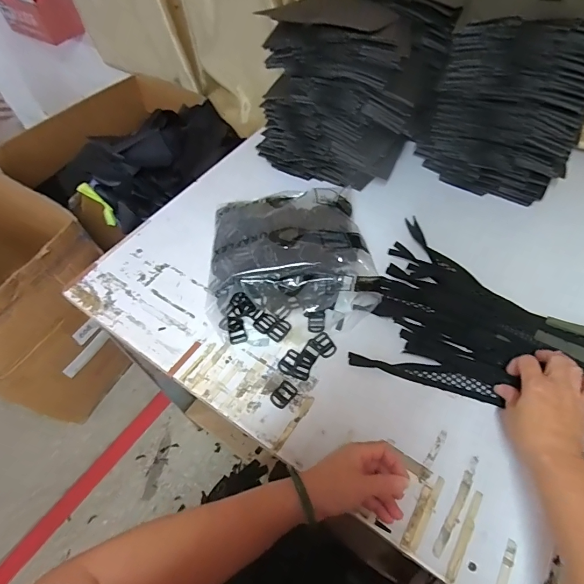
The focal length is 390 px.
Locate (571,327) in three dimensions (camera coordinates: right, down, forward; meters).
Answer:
(0.380, 0.049, 0.519)

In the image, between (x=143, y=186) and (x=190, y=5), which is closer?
(x=143, y=186)

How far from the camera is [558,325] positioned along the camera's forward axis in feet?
1.718

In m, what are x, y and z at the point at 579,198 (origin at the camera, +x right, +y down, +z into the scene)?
(0.536, -0.173, 0.709)

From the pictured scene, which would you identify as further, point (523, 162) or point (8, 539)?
point (8, 539)

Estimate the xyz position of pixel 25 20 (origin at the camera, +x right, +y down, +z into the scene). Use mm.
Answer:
(-1042, -1063, 1532)

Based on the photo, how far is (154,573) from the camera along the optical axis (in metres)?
0.334

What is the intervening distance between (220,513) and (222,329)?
0.878 ft

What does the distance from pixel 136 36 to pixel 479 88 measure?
1.231 m

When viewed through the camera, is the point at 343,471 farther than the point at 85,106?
No

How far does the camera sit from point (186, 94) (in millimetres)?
1457

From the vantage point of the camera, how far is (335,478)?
419 millimetres

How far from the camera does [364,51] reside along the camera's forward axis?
0.604 meters

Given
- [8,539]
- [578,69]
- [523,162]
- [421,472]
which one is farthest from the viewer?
[8,539]

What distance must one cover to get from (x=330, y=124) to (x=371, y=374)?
16.84 inches

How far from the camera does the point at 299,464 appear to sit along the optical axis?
0.484 metres

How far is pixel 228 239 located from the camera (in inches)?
25.53

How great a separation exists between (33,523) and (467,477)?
4.072 feet

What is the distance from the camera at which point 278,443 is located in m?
0.502

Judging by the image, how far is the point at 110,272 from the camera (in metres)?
0.677

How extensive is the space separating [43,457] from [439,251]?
1326 mm

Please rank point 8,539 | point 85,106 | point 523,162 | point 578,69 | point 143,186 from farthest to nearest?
point 85,106 → point 8,539 → point 143,186 → point 523,162 → point 578,69

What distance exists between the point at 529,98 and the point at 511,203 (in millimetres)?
191
